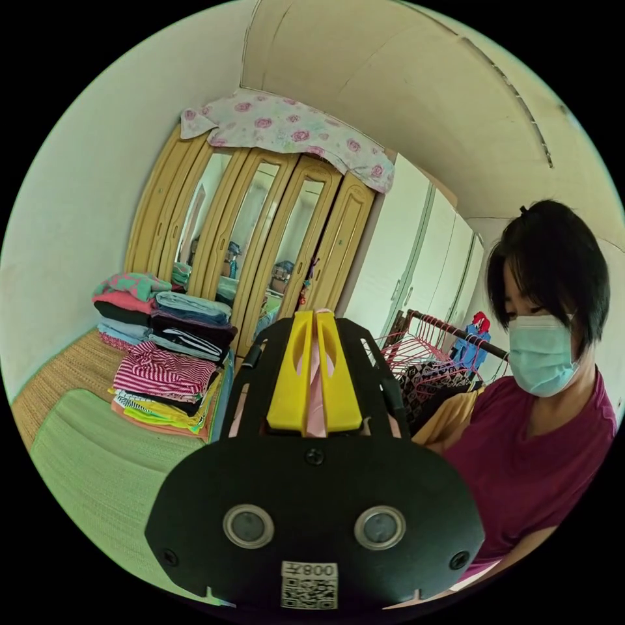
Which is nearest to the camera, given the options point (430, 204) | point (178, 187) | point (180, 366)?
point (180, 366)

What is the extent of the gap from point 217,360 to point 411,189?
3.481 meters

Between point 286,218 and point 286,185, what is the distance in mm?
412

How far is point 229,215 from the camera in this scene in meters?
1.738

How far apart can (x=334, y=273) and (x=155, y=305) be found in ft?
6.499

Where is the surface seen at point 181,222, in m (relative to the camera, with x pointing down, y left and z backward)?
(-1.045, 1.448, -1.537)

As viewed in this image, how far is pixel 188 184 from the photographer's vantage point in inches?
55.26

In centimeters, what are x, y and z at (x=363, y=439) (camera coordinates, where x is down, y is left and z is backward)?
(3.9, -1.6, -5.1)

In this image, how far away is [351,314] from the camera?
2366mm

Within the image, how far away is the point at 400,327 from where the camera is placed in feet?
5.071

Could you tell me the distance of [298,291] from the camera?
7.198 ft

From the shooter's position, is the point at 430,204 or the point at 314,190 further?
the point at 430,204

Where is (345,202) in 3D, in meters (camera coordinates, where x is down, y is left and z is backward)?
(-1.447, -0.387, -2.018)

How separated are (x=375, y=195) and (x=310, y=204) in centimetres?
99.1

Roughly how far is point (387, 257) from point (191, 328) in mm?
2512

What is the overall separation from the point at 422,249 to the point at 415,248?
210mm

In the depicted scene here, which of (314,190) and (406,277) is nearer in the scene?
(314,190)

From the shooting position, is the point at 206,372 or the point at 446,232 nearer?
the point at 206,372

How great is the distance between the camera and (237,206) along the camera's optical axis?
1741mm

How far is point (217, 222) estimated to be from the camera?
1699 millimetres

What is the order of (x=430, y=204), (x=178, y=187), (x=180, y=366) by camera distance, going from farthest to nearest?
(x=430, y=204) → (x=178, y=187) → (x=180, y=366)

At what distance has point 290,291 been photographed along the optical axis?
7.106 feet

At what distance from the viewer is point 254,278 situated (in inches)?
81.41
